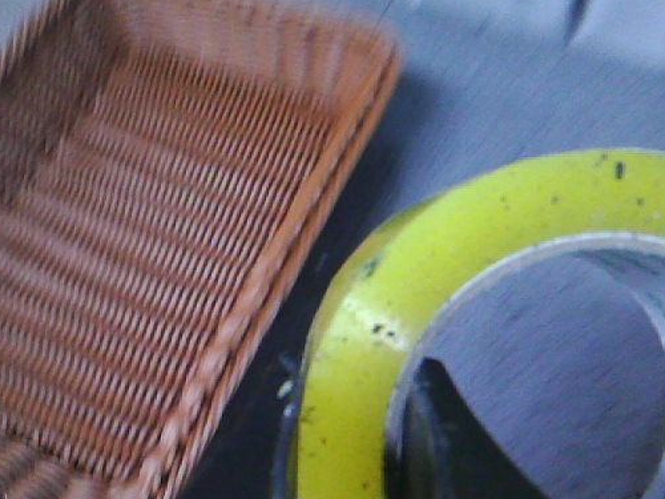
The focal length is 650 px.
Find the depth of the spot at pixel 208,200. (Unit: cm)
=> 39.5 cm.
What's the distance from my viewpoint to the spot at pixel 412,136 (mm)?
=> 414 mm.
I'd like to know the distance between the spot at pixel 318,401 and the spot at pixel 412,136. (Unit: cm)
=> 33.6 cm.
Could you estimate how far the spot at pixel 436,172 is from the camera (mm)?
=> 400 mm.
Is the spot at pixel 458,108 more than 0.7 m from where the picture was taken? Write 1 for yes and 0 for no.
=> 0
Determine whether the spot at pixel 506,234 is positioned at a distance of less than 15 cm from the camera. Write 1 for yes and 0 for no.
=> 1
